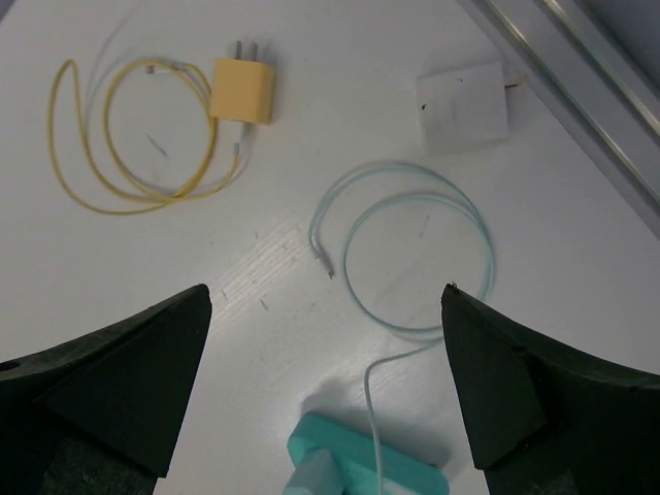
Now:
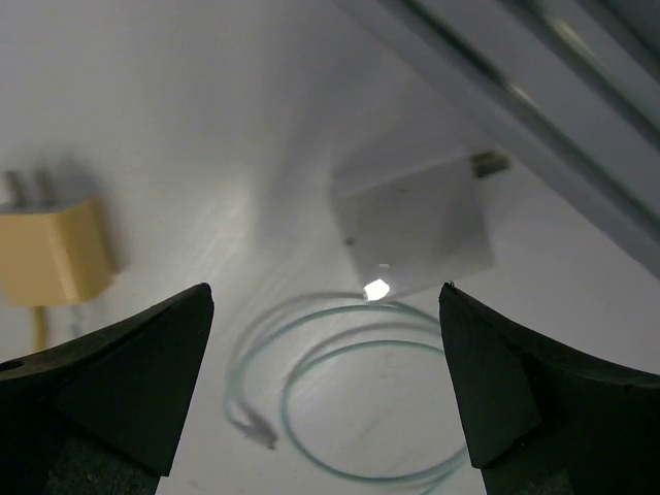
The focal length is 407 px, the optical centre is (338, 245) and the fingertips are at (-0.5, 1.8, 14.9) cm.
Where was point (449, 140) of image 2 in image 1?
[491, 57]
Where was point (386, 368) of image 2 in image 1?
[423, 228]
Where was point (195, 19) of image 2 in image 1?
out of view
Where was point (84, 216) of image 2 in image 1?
[269, 72]
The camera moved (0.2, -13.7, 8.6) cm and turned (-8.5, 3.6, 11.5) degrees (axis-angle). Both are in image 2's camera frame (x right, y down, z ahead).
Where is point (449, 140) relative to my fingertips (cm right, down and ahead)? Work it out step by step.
In image 1: (491, 57)
Lens distortion: small
Without the rotation = (491, 57) rotated by (8.5, -3.6, -11.5) degrees = (426, -44)
Parallax in y = -44 - 140 = -184 px
Pixels from centre = -44 - 245 = -289 px
Depth = (focal length · move down - pixels from centre · move ahead) / parallax = (407 · (-13.7) - (-289) · 8.6) / (-184) = (-5575.9 - (-2485.4)) / (-184) = -3090.5 / (-184) = 16.8 cm
Right of the camera = (x - centre x) · depth / focal length = (449 - 338) · 16.8 / 407 = 4.6 cm
Down from the camera = (y - centre y) · depth / focal length = (140 - 245) · 16.8 / 407 = -4.3 cm
Offset = (right, down, depth) - fingertips = (4.6, -4.3, 16.8) - (-0.5, 1.8, 14.9) = (5.1, -6.1, 1.9) cm
If I closed now, would that point be between the fingertips? no
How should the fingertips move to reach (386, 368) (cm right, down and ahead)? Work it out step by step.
In image 1: (423, 228)
Lens distortion: small
Without the rotation = (423, 228) rotated by (8.5, -3.6, -11.5) degrees = (387, 153)
Parallax in y = 153 - 368 = -215 px
Pixels from centre = 153 - 245 = -92 px
Depth = (focal length · move down - pixels from centre · move ahead) / parallax = (407 · (-13.7) - (-92) · 8.6) / (-215) = (-5575.9 - (-791.2)) / (-215) = -4784.7 / (-215) = 22.3 cm
Right of the camera = (x - centre x) · depth / focal length = (386 - 338) · 22.3 / 407 = 2.6 cm
Down from the camera = (y - centre y) · depth / focal length = (368 - 245) · 22.3 / 407 = 6.7 cm
Offset = (right, down, depth) - fingertips = (2.6, 6.7, 22.3) - (-0.5, 1.8, 14.9) = (3.1, 4.9, 7.4) cm
If I closed now, would that point be between the fingertips? no
